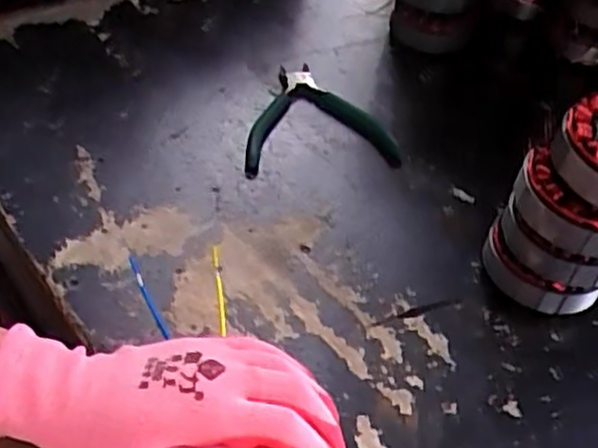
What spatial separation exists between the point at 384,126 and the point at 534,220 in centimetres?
22.8

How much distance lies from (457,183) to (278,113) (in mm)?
169

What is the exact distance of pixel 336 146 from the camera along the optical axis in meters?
0.626

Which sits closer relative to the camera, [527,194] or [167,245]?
[527,194]

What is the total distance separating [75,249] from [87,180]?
0.075 meters

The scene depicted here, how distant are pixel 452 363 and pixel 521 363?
4.7 cm

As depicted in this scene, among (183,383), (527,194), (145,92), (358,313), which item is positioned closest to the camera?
(183,383)

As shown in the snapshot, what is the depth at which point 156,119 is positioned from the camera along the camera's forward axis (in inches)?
24.61

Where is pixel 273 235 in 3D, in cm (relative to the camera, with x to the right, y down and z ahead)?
(-1.9, 0.9, 54.3)

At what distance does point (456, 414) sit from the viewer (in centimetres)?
44.7

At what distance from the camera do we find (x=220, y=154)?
0.601m

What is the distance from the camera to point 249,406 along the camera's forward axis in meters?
0.348

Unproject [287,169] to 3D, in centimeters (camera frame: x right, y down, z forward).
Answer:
(-0.9, -4.5, 60.0)

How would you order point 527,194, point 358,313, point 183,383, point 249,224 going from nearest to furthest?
1. point 183,383
2. point 527,194
3. point 358,313
4. point 249,224

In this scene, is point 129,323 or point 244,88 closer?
point 129,323

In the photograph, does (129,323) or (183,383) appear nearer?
(183,383)

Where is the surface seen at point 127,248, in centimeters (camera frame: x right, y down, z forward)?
(-12.1, 1.7, 51.5)

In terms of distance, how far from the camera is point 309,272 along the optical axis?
1.705 feet

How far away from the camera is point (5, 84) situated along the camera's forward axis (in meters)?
0.635

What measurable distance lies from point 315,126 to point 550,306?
26.0 centimetres

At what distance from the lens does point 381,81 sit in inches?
27.78

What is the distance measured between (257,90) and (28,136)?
207mm

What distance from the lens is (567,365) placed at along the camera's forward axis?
0.480 m
